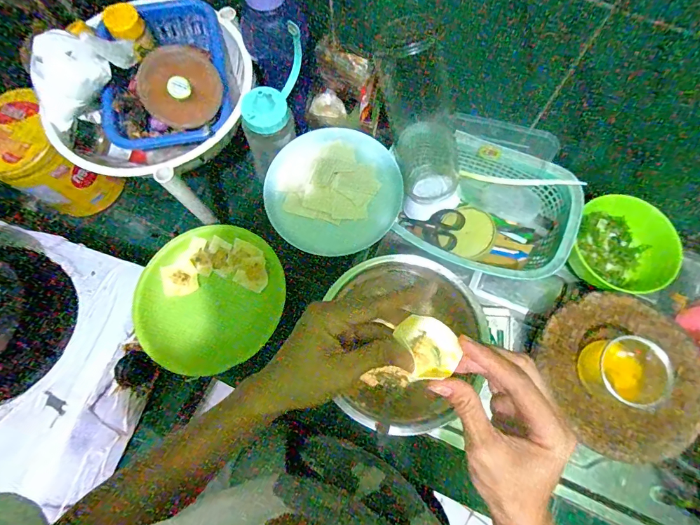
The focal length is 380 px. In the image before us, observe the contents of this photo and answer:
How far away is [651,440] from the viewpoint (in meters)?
0.48

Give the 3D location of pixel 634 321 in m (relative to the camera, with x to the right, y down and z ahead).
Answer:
(0.390, 0.081, 0.521)

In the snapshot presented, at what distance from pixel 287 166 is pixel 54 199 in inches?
17.43

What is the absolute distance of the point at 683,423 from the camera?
19.04 inches

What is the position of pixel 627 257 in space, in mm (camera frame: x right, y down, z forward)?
(430, -8, 589)

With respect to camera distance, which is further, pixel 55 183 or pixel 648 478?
pixel 55 183

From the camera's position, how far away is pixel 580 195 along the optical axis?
53.6cm

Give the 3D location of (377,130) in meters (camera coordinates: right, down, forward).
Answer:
(0.040, -0.189, 0.546)

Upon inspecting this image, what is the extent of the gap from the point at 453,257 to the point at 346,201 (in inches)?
6.89

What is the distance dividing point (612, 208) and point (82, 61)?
30.24 inches

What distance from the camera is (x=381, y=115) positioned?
535mm

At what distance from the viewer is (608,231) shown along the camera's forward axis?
0.59 meters

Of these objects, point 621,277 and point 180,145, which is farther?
point 621,277

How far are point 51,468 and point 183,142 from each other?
18.74 inches

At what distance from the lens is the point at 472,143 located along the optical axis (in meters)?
0.58

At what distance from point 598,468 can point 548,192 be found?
1.303 ft

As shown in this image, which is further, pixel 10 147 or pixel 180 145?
pixel 10 147

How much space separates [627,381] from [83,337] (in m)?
0.76

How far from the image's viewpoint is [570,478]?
0.53 meters

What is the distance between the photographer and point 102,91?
19.53 inches

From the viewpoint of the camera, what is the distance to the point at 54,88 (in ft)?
1.53
